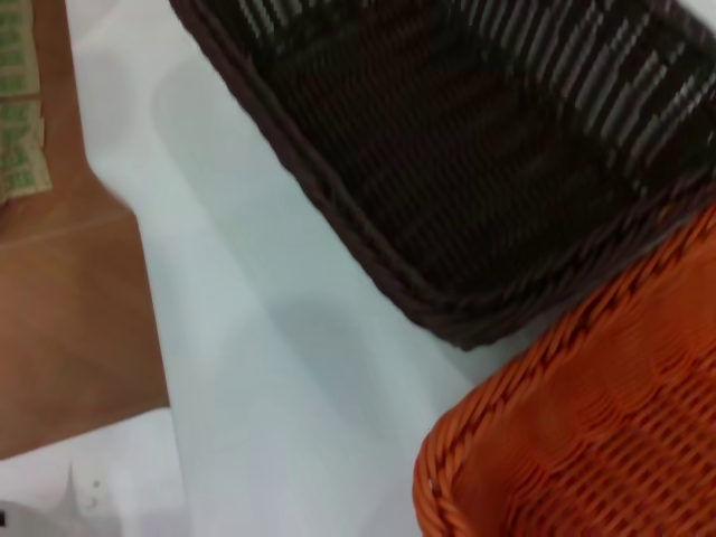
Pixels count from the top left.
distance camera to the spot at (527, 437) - 29.4 cm.
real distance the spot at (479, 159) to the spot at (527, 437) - 17.8 cm.
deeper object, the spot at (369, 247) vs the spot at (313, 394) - The spot at (313, 394).
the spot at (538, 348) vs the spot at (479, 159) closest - The spot at (538, 348).
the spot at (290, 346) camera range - 36.4 cm.
